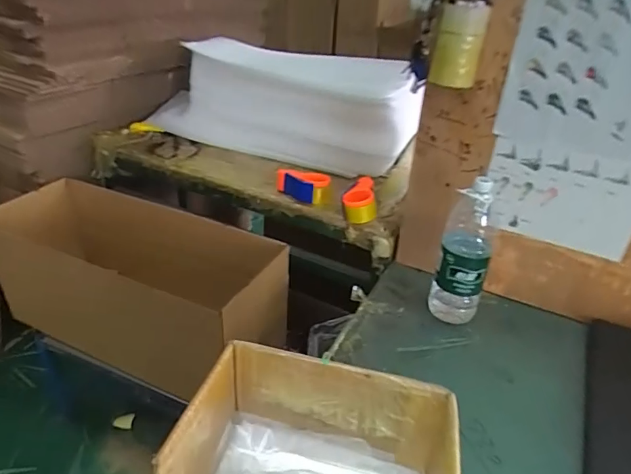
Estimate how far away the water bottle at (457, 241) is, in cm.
95.1
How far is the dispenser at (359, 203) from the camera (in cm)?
119.8
